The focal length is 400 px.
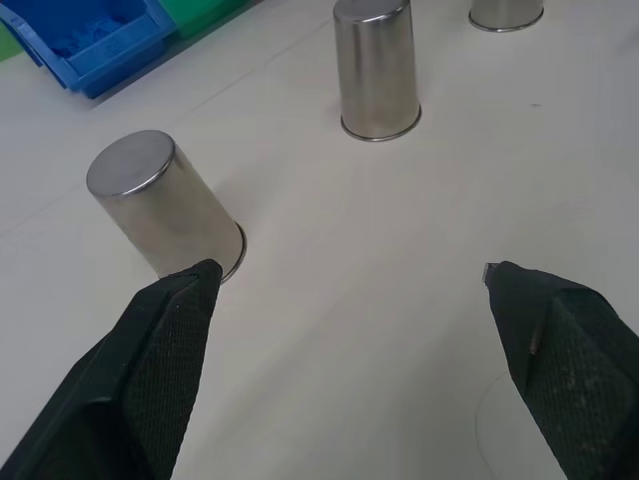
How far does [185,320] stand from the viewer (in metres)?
0.08

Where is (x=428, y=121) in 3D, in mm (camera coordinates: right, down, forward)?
(78, -85, 279)

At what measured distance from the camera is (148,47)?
1.315ft

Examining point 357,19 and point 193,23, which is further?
point 193,23

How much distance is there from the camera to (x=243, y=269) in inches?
9.41

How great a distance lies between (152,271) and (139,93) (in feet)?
0.75

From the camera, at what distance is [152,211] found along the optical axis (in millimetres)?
193

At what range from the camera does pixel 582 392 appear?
0.06 metres

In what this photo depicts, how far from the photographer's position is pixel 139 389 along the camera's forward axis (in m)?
0.06

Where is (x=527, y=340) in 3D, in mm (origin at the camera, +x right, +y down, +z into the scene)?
(42, 20, 79)

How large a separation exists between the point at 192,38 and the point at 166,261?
326 mm

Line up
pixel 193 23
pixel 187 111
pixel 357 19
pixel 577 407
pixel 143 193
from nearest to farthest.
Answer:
pixel 577 407 < pixel 143 193 < pixel 357 19 < pixel 187 111 < pixel 193 23

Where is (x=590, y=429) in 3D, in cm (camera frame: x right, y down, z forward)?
(4.3, 3.0, 6.2)

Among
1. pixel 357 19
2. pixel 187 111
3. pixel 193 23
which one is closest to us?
pixel 357 19

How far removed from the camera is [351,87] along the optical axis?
260 mm

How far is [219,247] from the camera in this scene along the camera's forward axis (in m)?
0.23

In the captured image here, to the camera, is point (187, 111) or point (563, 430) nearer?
point (563, 430)

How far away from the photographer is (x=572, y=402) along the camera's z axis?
6.6 cm

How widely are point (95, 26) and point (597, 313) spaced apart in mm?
586

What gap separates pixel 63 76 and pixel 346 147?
287 mm

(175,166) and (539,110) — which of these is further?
(539,110)

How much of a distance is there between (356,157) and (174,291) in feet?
0.71

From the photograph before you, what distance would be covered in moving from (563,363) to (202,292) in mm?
73
